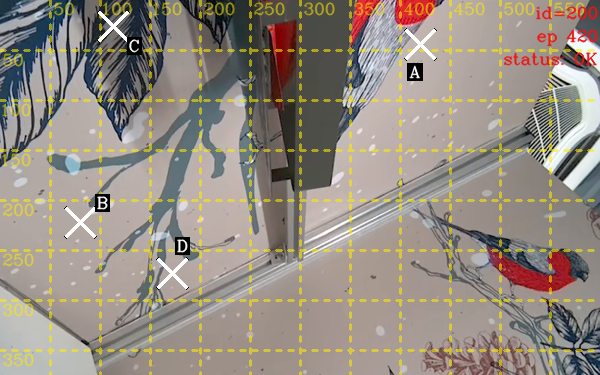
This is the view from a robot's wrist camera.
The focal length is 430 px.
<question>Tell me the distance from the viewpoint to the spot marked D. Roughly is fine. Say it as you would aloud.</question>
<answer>Seven hundred twenty-five millimetres.</answer>
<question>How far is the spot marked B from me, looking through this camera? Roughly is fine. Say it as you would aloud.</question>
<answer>Five hundred thirty millimetres.</answer>
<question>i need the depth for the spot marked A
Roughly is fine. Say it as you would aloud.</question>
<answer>Six hundred sixty-five millimetres.</answer>
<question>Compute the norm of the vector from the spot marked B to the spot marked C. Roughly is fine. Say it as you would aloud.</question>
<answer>Two hundred forty-nine millimetres.</answer>
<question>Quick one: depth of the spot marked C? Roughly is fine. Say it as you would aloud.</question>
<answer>Four hundred millimetres.</answer>
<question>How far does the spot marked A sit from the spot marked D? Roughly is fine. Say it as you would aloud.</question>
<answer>Four hundred ninety-four millimetres.</answer>
